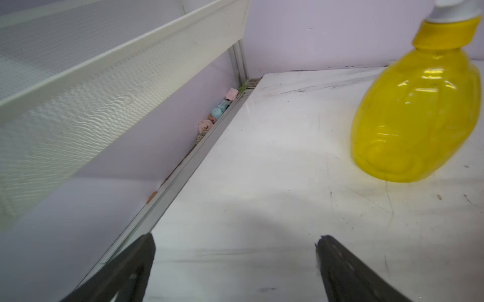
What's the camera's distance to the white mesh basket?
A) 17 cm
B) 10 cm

B) 10 cm

